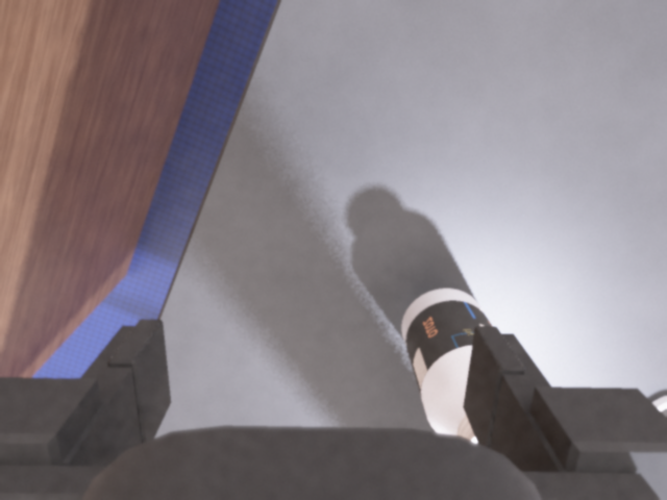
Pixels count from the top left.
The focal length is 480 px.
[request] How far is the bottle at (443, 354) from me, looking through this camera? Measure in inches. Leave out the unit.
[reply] 9
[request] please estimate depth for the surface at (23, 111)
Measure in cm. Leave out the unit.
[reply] 42
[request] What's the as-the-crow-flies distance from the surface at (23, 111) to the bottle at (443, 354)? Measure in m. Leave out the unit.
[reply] 0.41
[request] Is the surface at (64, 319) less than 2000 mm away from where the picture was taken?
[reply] yes
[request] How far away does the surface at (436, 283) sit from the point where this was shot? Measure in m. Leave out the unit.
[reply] 0.28
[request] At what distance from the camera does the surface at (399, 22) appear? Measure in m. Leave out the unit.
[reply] 0.23
